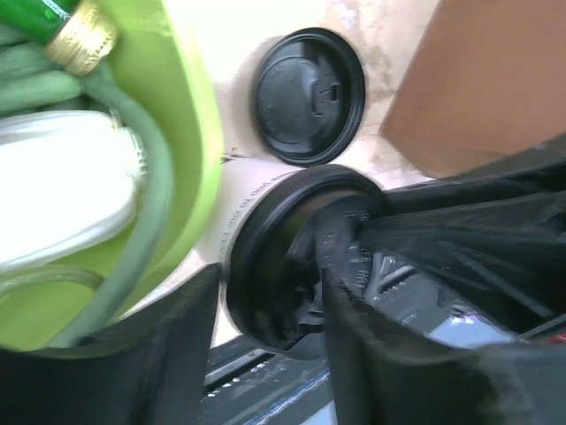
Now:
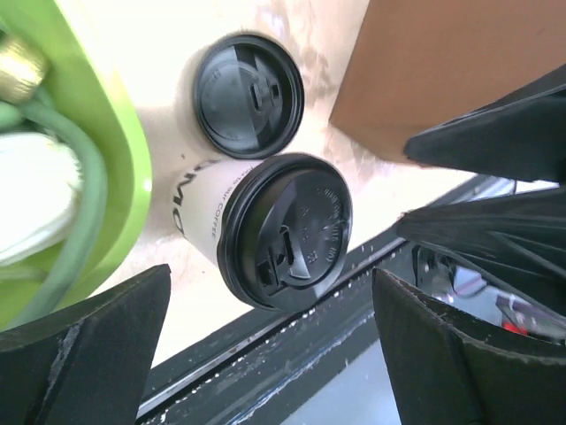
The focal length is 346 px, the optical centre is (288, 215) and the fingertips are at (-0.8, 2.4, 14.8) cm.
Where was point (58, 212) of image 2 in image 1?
[117, 208]
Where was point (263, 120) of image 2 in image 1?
[317, 124]
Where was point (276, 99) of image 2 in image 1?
[334, 102]
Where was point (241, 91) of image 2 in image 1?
[300, 90]
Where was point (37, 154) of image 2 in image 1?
[100, 139]
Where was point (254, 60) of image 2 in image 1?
[318, 58]
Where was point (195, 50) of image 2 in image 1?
[259, 39]
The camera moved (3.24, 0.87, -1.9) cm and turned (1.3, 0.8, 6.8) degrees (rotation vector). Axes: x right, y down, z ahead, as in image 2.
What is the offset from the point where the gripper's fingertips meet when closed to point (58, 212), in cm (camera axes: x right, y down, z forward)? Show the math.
Match in image 1: (117, 208)
Lens distortion: small
With the camera's turn undone = (117, 208) rotated by (-1.3, -0.8, -6.8) degrees = (112, 237)
Parallax in x = 112 − 58 = 54 px
Pixels from centre = 112 − 288 = -176 px
Depth = (focal length × move right − pixels from centre × move ahead) ÷ parallax = (346 × 3.24 − (-176) × (-1.9)) ÷ 54 = (1121.04 − 334.4) ÷ 54 = 786.64 ÷ 54 = 14.6 cm
Right of the camera = (x − centre x) × depth ÷ focal length = (58 − 288) × 14.6 ÷ 346 = -9.7 cm
Down from the camera = (y − centre y) × depth ÷ focal length = (212 − 215) × 14.6 ÷ 346 = -0.1 cm
Offset = (right, down, depth) − fingertips = (-9.7, -0.1, 14.6) − (-0.8, 2.4, 14.8) = (-8.9, -2.5, -0.2) cm
Would the fingertips close on that exact spot? no
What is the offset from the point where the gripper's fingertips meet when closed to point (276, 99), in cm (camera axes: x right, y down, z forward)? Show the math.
Match in image 1: (334, 102)
Lens distortion: small
With the camera's turn undone = (334, 102) rotated by (-1.3, -0.8, -6.8) degrees = (316, 106)
Parallax in x = 316 − 276 = 40 px
Pixels from centre = 316 − 288 = 28 px
Depth = (focal length × move right − pixels from centre × move ahead) ÷ parallax = (346 × 3.24 − 28 × (-1.9)) ÷ 40 = (1121.04 − (-53.2)) ÷ 40 = 1174.24 ÷ 40 = 29.4 cm
Right of the camera = (x − centre x) × depth ÷ focal length = (276 − 288) × 29.4 ÷ 346 = -1.0 cm
Down from the camera = (y − centre y) × depth ÷ focal length = (99 − 215) × 29.4 ÷ 346 = -9.9 cm
Offset = (right, down, depth) − fingertips = (-1.0, -9.9, 29.4) − (-0.8, 2.4, 14.8) = (-0.2, -12.3, 14.6) cm
Would the fingertips close on that exact spot? no
